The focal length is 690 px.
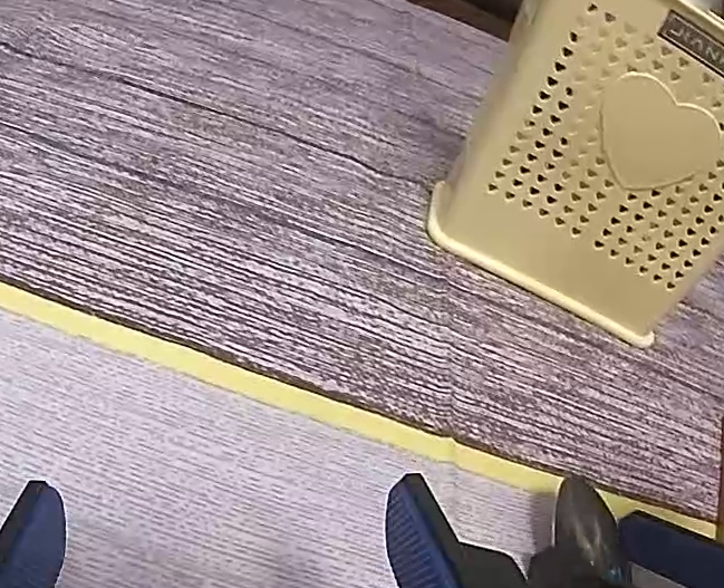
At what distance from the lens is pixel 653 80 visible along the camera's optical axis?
252mm

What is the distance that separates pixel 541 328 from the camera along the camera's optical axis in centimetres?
30.6

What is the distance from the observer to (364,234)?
0.988 ft

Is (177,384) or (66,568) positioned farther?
(177,384)

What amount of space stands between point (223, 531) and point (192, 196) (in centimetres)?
14.9

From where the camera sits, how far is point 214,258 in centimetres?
25.3

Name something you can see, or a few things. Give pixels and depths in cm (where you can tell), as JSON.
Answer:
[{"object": "yellow band", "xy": [114, 336]}, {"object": "purple striped cloth", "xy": [114, 146], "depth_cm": 28.0}, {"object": "holder", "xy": [627, 146], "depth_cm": 27.2}]

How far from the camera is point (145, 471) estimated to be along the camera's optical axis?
17.7 cm

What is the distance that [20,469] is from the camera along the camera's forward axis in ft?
0.526

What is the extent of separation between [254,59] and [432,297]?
205 millimetres

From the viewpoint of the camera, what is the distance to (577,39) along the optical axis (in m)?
0.251

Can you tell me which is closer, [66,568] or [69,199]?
[66,568]

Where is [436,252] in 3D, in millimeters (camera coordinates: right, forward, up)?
(35, 316, 19)

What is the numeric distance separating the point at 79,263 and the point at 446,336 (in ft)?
0.471

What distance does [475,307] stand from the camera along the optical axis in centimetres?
29.6

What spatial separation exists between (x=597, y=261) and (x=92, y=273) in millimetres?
222

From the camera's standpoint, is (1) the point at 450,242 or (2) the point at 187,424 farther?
(1) the point at 450,242

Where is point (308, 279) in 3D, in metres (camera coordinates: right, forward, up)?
(-0.021, 0.265, 0.006)
